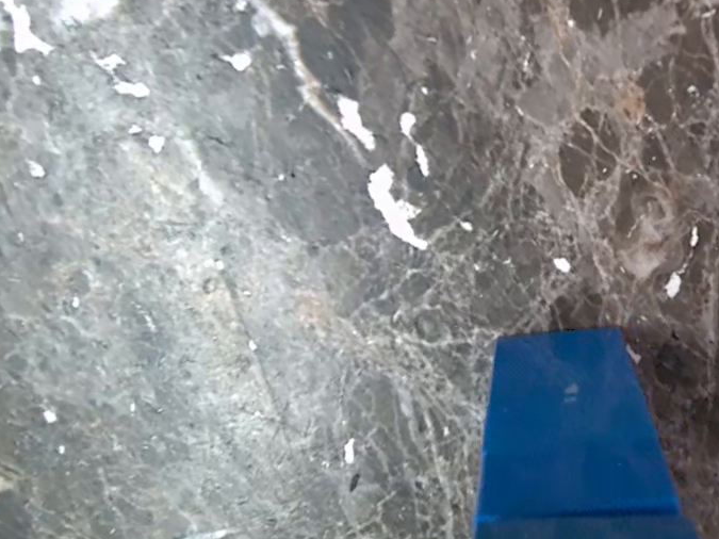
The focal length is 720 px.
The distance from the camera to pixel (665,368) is 17 cm.
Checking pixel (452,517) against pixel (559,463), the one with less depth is pixel (559,463).
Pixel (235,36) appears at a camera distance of 18 cm.
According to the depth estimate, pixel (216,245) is 19 cm from the camera.
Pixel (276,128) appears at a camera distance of 18 cm.
